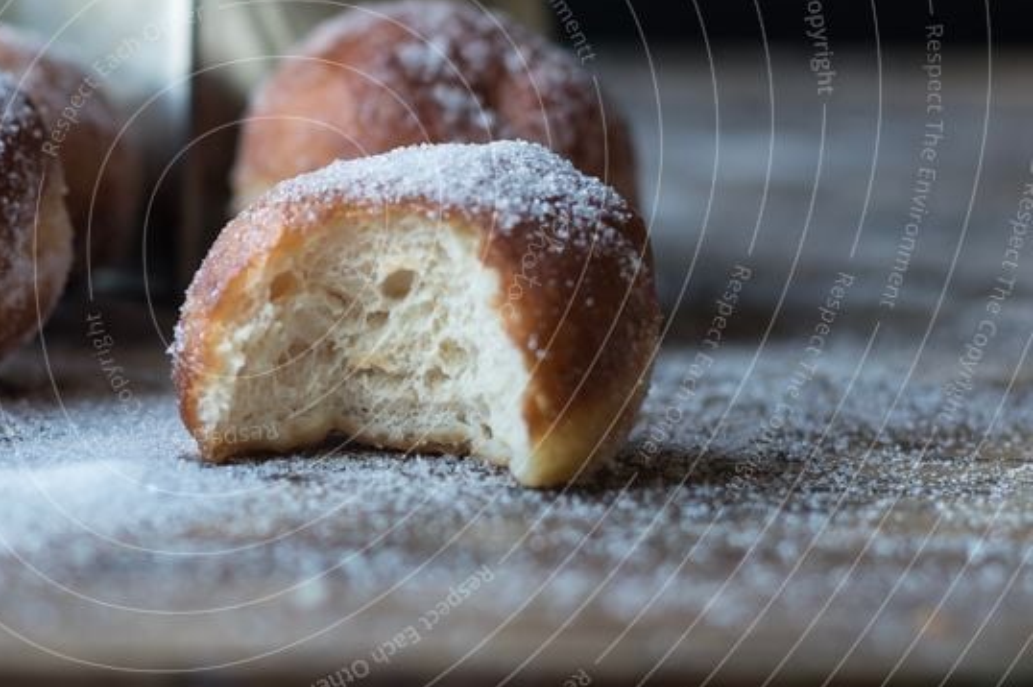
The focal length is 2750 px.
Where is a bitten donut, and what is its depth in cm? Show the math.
Position in the image: (427, 311)
Endpoints: (177, 331), (653, 296)
Apparent size = sqrt((653 - 177)^2 + (331 - 296)^2) = 477 px
Real size: about 7.3 cm
Depth = focal length * real size / apparent size = 2750 * 7.3 / 477 = 42.1 cm
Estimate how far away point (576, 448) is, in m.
0.410
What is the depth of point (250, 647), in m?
0.359
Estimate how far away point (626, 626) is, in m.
0.362
